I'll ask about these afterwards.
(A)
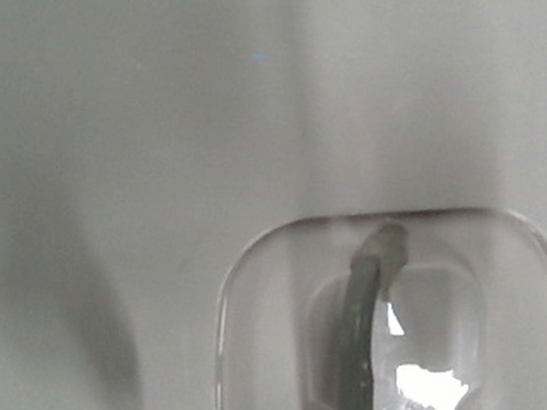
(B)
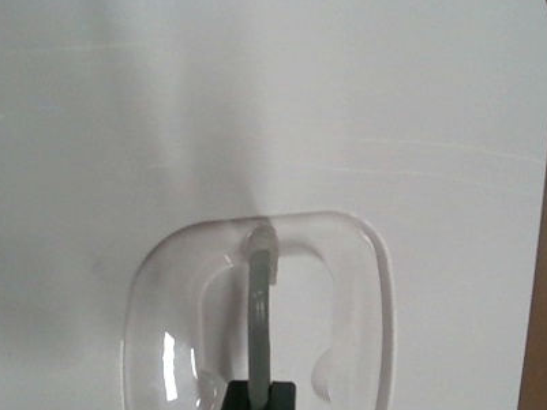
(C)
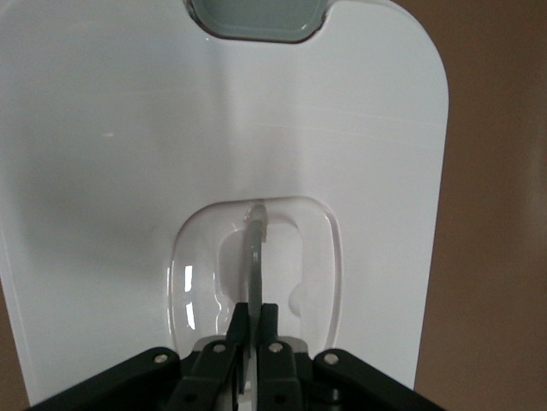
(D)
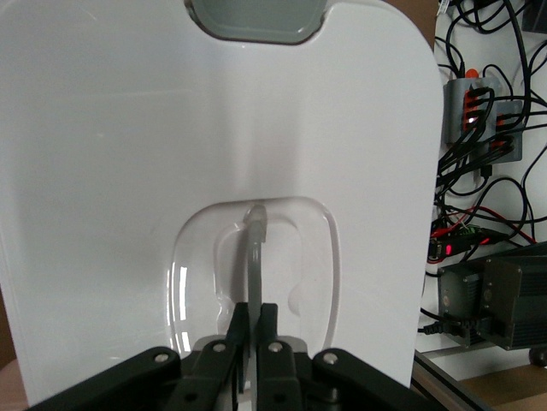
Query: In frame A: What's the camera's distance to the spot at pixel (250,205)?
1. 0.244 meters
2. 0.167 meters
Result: 2. 0.167 meters
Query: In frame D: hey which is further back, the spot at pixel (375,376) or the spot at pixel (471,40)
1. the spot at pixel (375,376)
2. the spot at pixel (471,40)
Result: 2. the spot at pixel (471,40)
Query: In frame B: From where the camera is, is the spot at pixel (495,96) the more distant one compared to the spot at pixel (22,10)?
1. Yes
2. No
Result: 1. Yes
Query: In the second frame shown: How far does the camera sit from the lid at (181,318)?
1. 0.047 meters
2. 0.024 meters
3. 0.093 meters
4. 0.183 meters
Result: 4. 0.183 meters
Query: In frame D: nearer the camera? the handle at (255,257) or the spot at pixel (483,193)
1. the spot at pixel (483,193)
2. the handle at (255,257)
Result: 2. the handle at (255,257)
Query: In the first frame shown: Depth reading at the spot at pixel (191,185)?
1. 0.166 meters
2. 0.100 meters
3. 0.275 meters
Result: 1. 0.166 meters
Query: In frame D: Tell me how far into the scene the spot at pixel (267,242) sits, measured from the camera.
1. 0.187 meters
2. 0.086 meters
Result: 1. 0.187 meters
